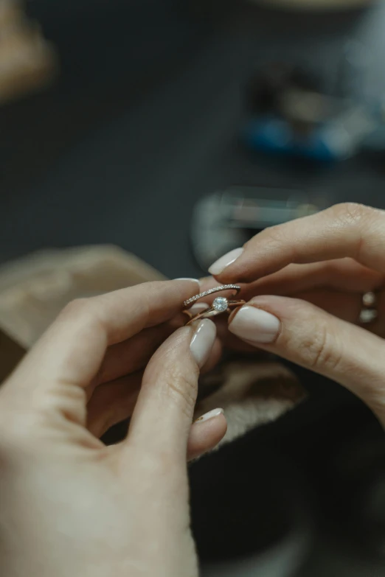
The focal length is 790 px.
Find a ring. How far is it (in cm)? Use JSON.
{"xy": [216, 303], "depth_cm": 23.4}
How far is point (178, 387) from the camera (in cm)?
20.9
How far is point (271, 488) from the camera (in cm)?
26.3
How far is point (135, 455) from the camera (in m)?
0.196
